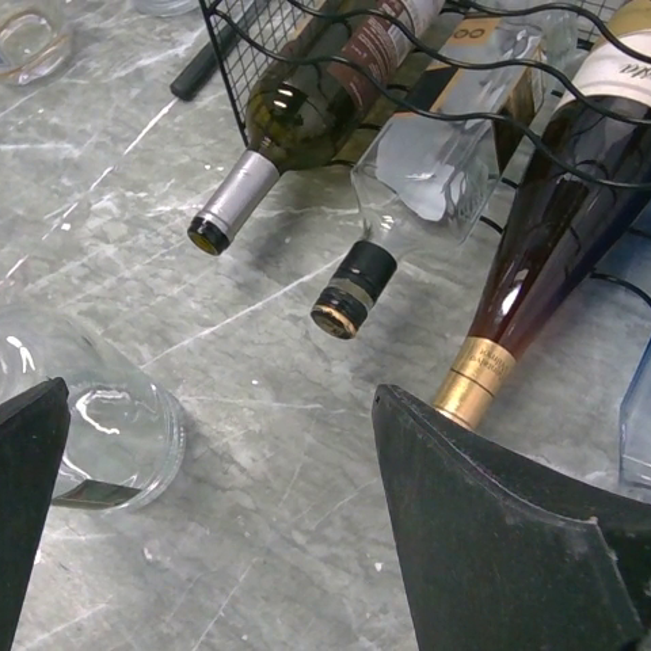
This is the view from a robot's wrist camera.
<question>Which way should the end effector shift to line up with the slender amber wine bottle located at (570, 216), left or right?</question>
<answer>Right.</answer>
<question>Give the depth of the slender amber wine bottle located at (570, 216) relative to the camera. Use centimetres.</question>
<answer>Around 33.2 centimeters.</answer>
